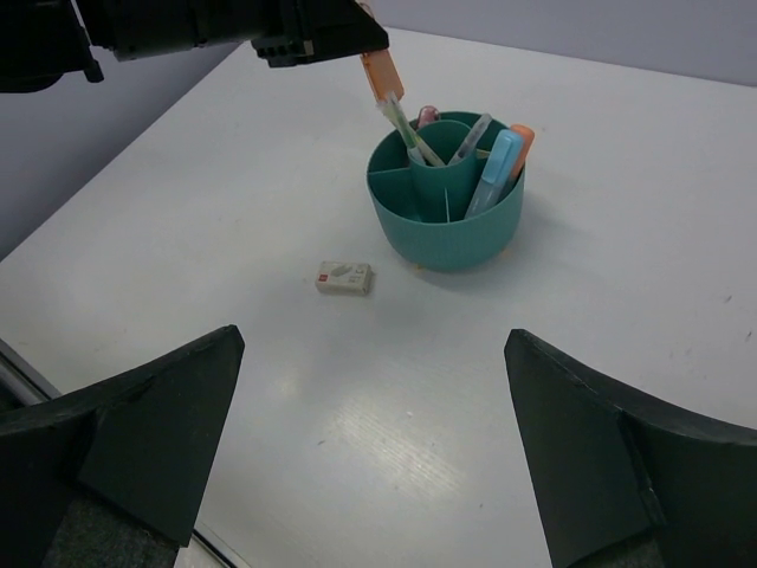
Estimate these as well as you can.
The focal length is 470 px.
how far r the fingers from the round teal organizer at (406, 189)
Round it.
Estimated at 13 inches.

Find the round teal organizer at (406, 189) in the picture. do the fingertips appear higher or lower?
The fingertips are lower in the picture.

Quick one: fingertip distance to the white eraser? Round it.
13 inches from the fingertips.

